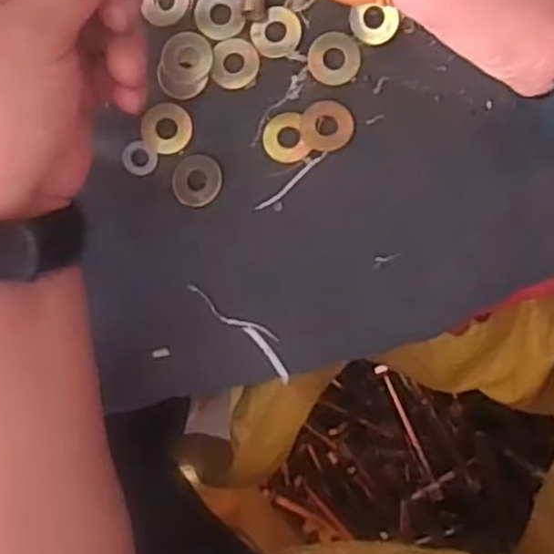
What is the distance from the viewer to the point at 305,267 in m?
0.339

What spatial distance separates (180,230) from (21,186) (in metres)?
0.106

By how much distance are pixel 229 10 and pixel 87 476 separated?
21.6cm

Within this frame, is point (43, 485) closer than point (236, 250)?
Yes

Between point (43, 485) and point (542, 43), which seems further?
point (43, 485)

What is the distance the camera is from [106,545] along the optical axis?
1.040 feet

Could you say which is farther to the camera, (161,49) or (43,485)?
(161,49)

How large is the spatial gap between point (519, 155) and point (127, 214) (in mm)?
183

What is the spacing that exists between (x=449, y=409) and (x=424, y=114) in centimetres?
30.5

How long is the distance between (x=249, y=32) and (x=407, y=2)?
12.8cm

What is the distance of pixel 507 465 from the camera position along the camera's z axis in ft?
1.883

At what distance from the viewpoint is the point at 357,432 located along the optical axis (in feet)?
1.955

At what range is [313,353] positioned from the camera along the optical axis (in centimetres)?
34.6

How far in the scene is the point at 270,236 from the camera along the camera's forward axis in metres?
0.338

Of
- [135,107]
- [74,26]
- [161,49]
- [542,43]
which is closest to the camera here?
[542,43]

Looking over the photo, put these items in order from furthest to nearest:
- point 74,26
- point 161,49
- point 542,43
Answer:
point 161,49, point 74,26, point 542,43

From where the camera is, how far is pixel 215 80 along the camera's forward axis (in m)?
0.340

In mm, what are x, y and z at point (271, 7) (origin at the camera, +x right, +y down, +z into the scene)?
(-3, -131, 339)

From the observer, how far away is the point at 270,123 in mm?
337

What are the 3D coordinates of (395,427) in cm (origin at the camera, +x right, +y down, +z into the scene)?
(9.1, 11.2, 58.9)

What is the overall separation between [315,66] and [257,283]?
10.5 cm

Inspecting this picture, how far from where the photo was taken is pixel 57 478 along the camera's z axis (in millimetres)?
291

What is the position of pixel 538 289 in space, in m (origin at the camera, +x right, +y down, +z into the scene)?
(0.123, 0.003, 0.351)
